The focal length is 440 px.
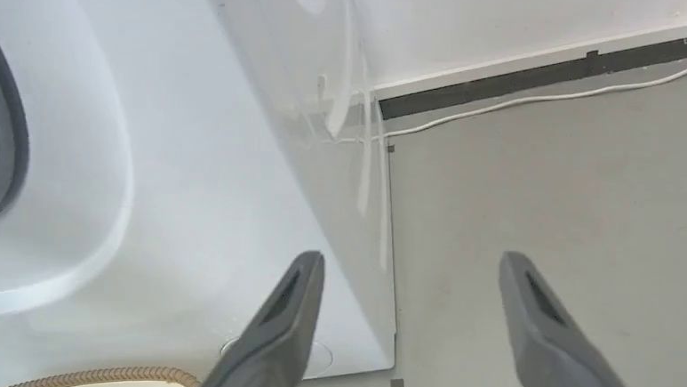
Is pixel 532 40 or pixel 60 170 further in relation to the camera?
pixel 532 40

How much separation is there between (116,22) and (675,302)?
575 millimetres

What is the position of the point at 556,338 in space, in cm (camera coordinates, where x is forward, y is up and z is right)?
(7.5, -2.7, 4.0)

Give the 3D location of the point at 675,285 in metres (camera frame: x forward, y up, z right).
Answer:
(0.462, -0.107, 0.395)

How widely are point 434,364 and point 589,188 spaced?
0.350 meters

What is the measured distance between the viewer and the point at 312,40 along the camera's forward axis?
383mm

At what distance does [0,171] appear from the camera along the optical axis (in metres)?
0.318

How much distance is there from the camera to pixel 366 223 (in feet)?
1.544

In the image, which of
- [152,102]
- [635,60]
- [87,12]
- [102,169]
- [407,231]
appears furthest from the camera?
[635,60]

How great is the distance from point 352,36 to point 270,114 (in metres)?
0.427

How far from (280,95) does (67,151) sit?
14.8 cm

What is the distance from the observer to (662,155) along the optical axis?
1.979 feet

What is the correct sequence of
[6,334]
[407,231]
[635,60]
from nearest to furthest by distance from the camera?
[6,334] < [407,231] < [635,60]

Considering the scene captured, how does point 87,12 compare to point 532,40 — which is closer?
point 87,12

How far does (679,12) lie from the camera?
0.695 metres

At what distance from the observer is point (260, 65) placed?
0.823 feet

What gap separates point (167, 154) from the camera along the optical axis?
27.5 centimetres

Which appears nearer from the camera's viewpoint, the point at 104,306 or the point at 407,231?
the point at 104,306

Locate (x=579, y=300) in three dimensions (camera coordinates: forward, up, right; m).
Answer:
(0.487, -0.128, 0.285)

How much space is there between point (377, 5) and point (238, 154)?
56.2 cm

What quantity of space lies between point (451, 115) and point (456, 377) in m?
0.512

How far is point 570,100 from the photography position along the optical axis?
0.755 meters

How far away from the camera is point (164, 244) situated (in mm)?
329
